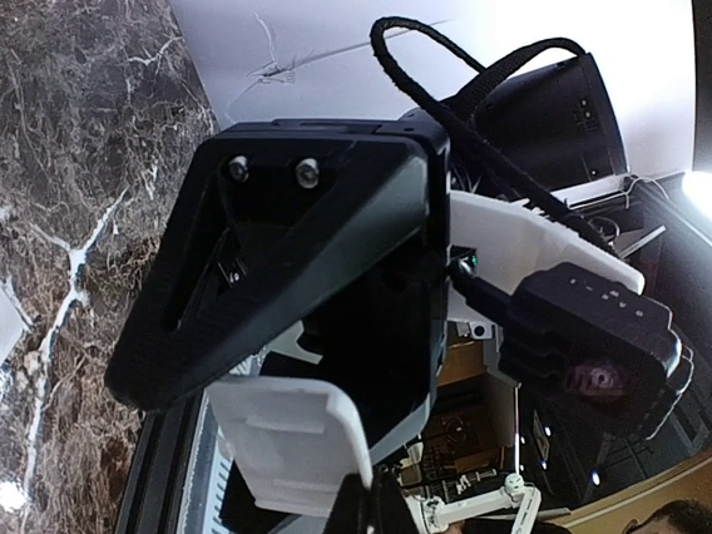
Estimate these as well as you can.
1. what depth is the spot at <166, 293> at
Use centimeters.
roughly 8.5 cm
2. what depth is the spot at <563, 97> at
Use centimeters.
roughly 15.0 cm
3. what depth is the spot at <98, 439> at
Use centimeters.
roughly 21.6 cm
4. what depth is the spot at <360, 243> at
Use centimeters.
roughly 9.0 cm
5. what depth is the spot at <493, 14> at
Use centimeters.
roughly 59.3 cm
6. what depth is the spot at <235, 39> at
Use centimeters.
roughly 59.0 cm
